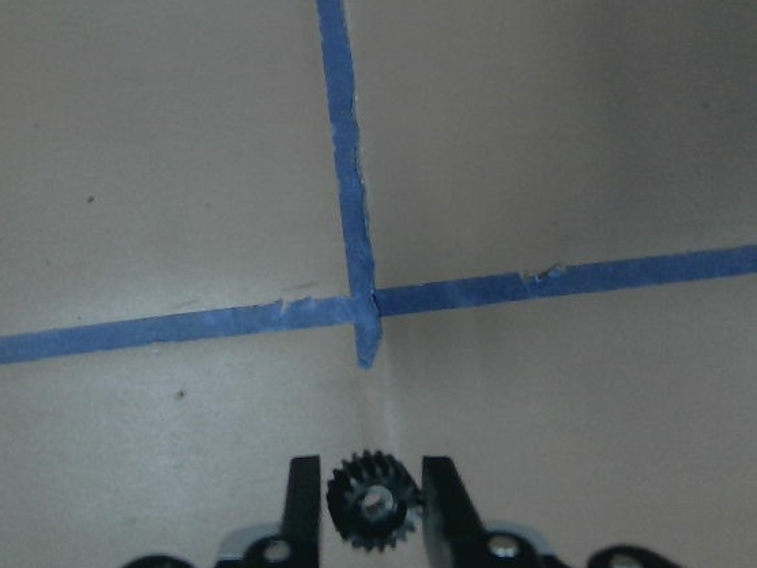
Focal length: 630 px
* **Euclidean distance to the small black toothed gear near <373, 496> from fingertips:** 0.3 in
